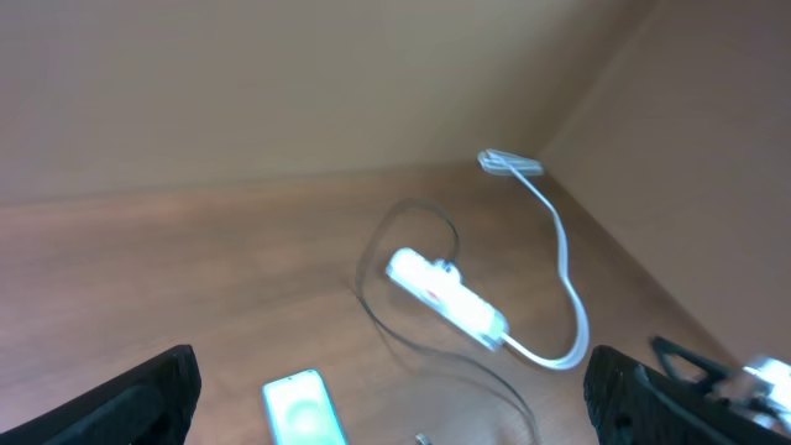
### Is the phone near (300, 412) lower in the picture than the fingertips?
Yes.

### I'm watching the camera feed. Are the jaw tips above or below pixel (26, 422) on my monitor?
In the camera image, the jaw tips are above pixel (26, 422).

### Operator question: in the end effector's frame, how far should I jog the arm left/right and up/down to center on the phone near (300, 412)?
To line the gripper up with the phone near (300, 412) in its own frame, it should move 11.0 cm to the left and 32.6 cm down.

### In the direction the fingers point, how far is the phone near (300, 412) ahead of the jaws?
It's 24.7 cm.

